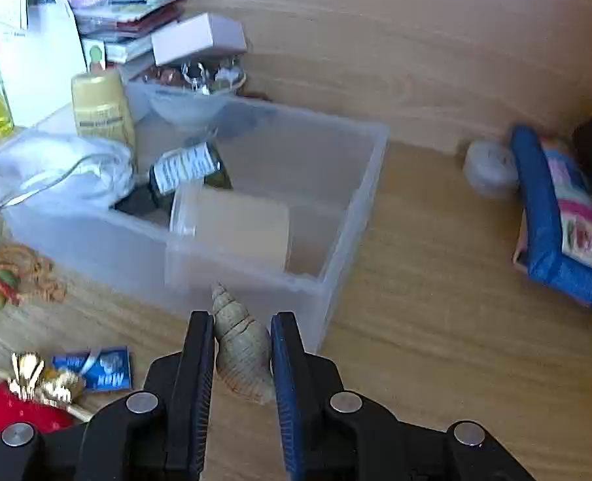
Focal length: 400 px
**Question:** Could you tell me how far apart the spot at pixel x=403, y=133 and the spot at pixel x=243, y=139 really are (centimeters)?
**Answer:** Around 18.9 centimeters

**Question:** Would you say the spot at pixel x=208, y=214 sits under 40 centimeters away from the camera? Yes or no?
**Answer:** Yes

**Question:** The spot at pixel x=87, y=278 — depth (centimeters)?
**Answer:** Around 25.1 centimeters

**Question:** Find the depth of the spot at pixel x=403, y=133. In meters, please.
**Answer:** Around 0.416 meters

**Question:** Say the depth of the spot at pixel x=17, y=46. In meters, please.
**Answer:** Around 0.334 meters

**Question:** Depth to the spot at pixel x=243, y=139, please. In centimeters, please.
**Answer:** Around 32.1 centimeters

